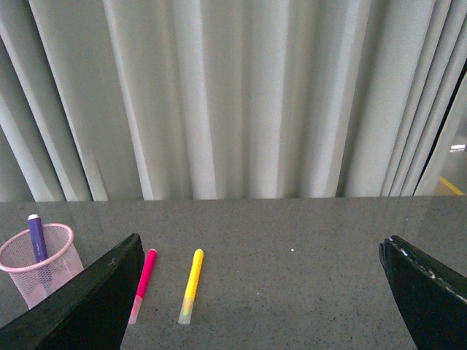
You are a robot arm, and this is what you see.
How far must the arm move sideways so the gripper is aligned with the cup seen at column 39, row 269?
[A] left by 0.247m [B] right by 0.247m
[A]
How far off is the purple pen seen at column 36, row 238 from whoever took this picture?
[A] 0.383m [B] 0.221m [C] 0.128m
[A]
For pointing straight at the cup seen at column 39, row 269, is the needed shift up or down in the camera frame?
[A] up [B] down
[B]
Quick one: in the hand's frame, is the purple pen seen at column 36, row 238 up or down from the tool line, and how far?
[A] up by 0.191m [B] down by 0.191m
[B]
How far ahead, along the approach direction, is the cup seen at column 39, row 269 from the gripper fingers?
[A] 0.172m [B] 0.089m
[A]
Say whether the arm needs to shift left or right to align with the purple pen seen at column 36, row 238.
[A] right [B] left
[B]
